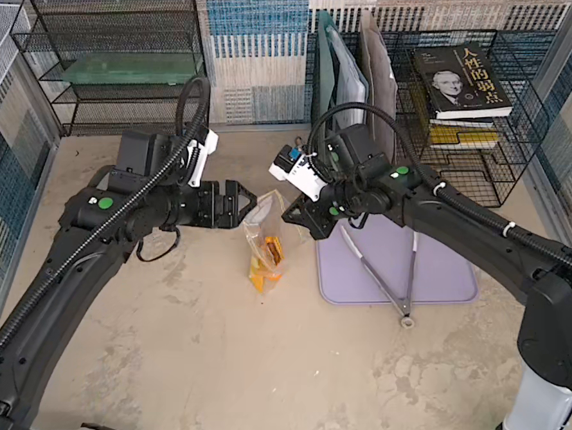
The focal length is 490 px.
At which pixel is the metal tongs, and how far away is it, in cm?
(407, 322), 89.1 cm
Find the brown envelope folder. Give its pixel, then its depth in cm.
(379, 100), 102.4 cm
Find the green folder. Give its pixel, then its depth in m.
(325, 39), 0.989 m
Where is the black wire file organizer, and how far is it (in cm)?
(482, 102), 95.4 cm
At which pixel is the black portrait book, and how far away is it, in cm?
(460, 83), 99.7 cm
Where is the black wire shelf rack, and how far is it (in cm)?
(104, 57), 108.4 cm
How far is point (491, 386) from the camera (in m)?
0.843
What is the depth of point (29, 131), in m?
1.158
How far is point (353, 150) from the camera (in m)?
0.675
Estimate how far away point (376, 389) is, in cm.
84.1
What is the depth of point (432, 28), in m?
1.073
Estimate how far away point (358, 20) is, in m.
1.034
